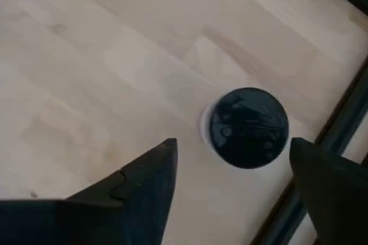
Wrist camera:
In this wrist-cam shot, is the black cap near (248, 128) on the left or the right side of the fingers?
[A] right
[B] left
A
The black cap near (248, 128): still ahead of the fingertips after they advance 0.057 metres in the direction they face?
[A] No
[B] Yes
A
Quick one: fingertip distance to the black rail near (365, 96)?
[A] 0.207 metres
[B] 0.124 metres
A
